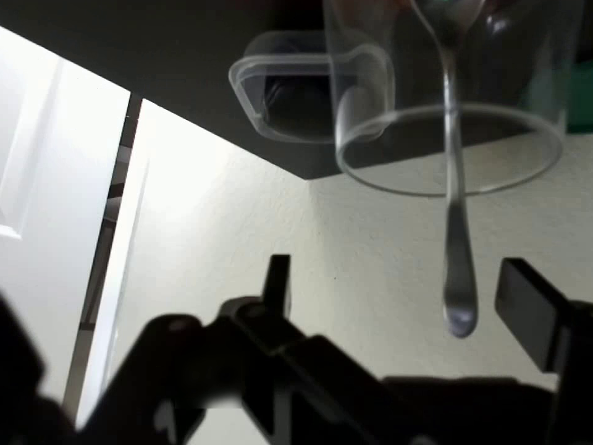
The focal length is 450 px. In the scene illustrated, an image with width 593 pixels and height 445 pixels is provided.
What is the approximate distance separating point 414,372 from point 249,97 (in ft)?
0.838

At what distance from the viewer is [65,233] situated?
2.110 ft

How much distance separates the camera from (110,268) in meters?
0.657

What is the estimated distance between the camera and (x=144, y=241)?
0.650 metres

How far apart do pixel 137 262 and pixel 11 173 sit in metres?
0.197

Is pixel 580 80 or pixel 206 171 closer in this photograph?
pixel 580 80

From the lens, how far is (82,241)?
0.656 metres

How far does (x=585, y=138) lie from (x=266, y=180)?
32.2 centimetres

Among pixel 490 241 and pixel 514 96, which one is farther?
pixel 490 241

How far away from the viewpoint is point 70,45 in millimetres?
292

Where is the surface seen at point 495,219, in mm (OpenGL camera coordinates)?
(161, 3, -363)

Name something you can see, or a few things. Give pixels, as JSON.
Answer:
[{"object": "spoon", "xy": [454, 169]}, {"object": "glass", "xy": [514, 80]}]

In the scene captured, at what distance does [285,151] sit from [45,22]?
0.701 ft

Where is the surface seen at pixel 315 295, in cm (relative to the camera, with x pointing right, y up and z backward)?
(2.0, -7.4, -45.4)

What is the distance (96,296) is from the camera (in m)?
0.655

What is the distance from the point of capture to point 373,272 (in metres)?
0.422

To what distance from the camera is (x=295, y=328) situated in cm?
11.0

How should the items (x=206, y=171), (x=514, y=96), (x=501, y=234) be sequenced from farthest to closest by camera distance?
(x=206, y=171) → (x=501, y=234) → (x=514, y=96)
